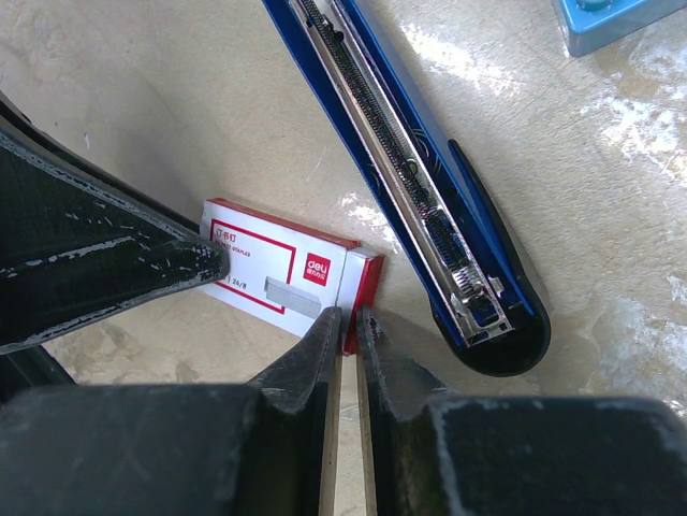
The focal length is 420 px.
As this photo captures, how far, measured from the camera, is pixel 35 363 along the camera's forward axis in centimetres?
26.8

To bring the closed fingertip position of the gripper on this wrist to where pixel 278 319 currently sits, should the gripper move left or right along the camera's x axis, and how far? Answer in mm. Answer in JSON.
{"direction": "left", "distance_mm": 27}

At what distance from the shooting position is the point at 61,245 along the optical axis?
133 millimetres

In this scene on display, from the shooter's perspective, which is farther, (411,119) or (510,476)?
(411,119)

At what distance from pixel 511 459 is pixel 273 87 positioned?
0.16 meters

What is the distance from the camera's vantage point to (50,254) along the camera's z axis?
0.434 feet

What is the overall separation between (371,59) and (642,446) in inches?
4.43

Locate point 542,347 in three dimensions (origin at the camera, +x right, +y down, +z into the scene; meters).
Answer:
(0.048, 0.021, 0.106)

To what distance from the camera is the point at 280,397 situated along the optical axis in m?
0.07

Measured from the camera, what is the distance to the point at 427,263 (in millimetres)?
115

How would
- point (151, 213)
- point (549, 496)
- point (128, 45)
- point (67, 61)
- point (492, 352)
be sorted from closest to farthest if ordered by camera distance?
point (549, 496)
point (492, 352)
point (151, 213)
point (128, 45)
point (67, 61)

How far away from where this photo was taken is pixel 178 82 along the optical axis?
18.4cm

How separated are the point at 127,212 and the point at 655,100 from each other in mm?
161

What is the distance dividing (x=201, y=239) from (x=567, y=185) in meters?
0.13

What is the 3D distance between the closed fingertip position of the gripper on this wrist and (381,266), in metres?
0.02

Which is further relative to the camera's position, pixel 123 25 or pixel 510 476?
pixel 123 25

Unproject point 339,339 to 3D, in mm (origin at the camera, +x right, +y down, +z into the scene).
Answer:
(-4, 24, 139)

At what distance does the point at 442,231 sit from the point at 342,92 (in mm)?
50

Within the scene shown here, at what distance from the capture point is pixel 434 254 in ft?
0.38

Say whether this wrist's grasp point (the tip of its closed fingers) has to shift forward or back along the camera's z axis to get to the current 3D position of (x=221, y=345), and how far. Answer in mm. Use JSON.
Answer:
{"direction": "forward", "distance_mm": 45}

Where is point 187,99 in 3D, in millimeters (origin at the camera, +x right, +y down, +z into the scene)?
(-72, -72, 183)

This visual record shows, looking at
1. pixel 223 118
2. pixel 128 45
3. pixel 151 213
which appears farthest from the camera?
pixel 128 45

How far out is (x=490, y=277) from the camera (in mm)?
109

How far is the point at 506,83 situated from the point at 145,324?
0.20 m

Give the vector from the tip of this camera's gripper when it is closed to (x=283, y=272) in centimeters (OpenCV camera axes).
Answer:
(-2.4, -1.5, 0.9)

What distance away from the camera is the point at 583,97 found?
0.12 m

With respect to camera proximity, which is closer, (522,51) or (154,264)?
(522,51)
